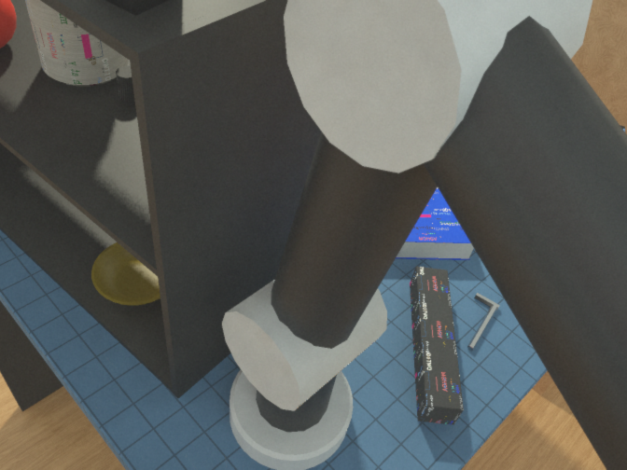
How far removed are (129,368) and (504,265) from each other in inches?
20.51

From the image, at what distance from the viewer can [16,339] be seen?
1306 mm

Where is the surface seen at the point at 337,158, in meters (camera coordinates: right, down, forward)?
(0.013, -0.040, 0.313)

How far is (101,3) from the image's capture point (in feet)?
1.189

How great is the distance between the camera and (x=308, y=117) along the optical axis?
0.516m

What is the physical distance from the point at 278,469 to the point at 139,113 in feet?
1.267

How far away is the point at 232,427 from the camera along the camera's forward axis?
602 millimetres

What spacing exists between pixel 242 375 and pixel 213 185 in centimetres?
24.5

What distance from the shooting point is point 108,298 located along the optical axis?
0.668 m

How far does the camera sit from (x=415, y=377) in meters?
0.677

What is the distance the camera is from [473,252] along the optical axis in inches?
32.44

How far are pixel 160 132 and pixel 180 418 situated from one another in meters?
0.351

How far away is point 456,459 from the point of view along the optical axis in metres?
0.621

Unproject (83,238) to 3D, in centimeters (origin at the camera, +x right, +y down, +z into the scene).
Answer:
(-28.9, 0.4, 75.2)

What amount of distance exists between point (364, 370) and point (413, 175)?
420 millimetres

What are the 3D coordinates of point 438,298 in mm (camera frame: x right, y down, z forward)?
(150, 77, 714)

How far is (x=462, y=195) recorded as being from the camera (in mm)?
236
